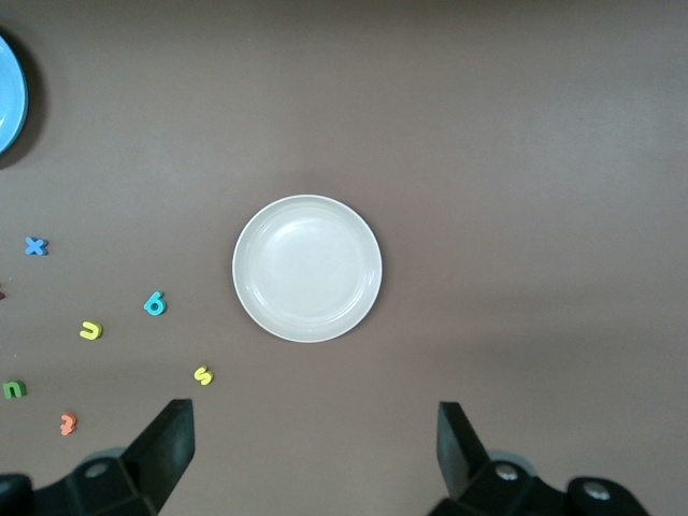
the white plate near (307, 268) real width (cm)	19.7
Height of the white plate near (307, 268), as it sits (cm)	2.1
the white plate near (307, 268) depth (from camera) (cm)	57.2
